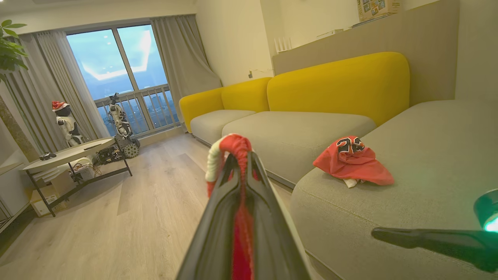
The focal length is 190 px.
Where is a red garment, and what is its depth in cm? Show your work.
Position in the image: (346, 160)
Edges: (352, 178), (359, 138)
Size in pixels = sqrt((359 - 352)**2 + (178 - 138)**2) = 41 px
Real size ~ 11.0 cm
Distance = focal length * real size / size in pixels = 190 * 11.0 / 41 = 51.0 cm
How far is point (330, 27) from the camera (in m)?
1.792
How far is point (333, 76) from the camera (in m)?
1.270
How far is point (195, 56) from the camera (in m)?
3.549
